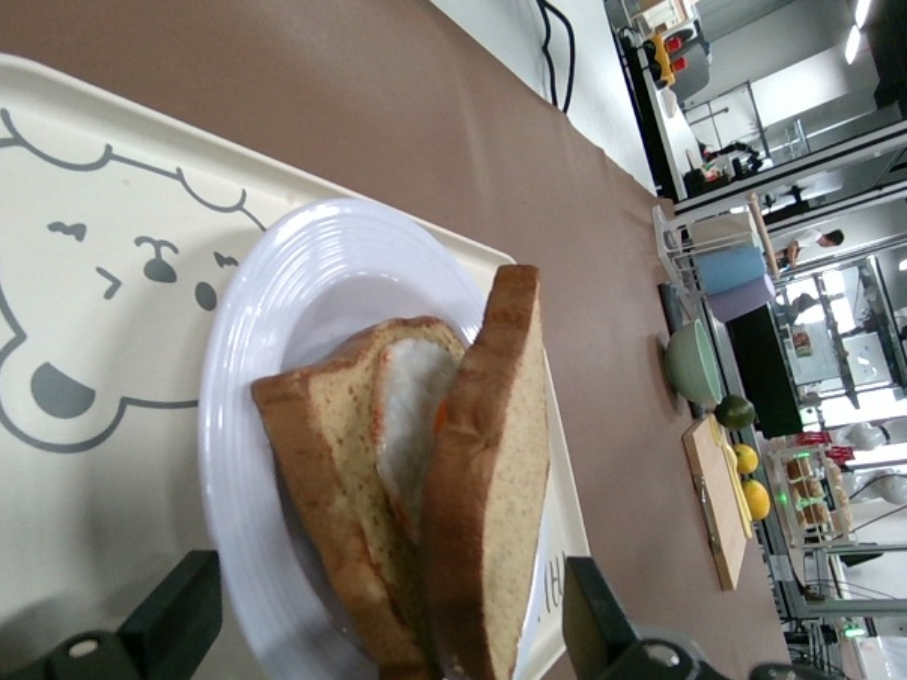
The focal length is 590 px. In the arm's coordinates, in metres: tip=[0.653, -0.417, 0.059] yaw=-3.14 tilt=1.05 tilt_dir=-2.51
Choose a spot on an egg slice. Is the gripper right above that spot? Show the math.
Egg slice: at (412, 403)
Where the gripper would land: (357, 591)
Gap right in the image: about 0.022 m
Gap up in the image: about 0.066 m
Image right, in the arm's axes = (cos(yaw), sin(yaw)) = (cos(-3.14), sin(-3.14)) = (-1.000, -0.002)
Image up, in the arm's axes = (-sin(yaw), cos(yaw)) = (0.002, -1.000)
Move = gap right * image right + gap up * image up = 0.022 * (-1.000, -0.002) + 0.066 * (0.002, -1.000) = (-0.022, -0.066) m
New position = tip + move = (0.653, -0.417) + (-0.022, -0.066) = (0.631, -0.483) m
Distance to move = sqrt((-0.022)^2 + (-0.066)^2) = 0.070 m
Lined up (within 0.02 m)? 0.070 >= 0.02, so no
